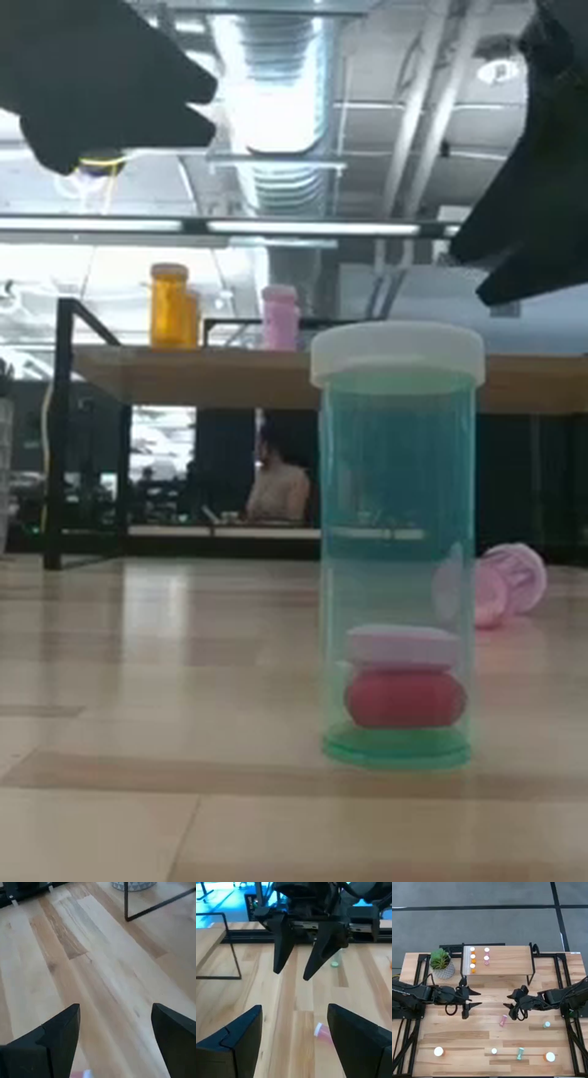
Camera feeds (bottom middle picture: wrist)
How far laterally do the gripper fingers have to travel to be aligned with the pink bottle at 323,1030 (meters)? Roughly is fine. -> 0.07 meters to the right.
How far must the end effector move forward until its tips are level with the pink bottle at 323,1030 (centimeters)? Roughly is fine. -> 18 centimeters.
